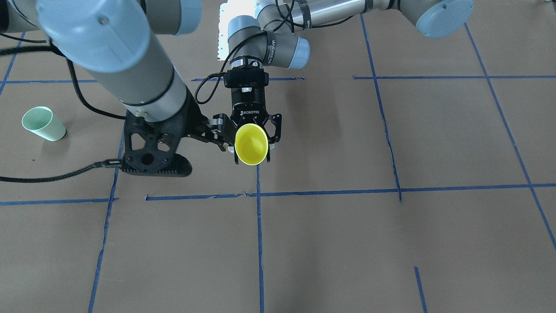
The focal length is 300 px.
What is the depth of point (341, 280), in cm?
75.3
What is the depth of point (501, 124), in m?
0.966
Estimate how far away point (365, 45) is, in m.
1.077
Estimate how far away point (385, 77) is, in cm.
102.2
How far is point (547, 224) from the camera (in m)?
0.837
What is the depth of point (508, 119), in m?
0.973
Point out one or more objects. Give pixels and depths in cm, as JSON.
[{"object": "green plastic cup", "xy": [41, 120], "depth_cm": 85.3}]
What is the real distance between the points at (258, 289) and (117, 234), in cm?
39.1
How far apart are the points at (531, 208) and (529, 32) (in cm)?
73.1
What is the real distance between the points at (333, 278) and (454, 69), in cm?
83.7
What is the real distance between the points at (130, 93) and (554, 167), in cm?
117.2
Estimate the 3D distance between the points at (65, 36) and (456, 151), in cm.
99.1
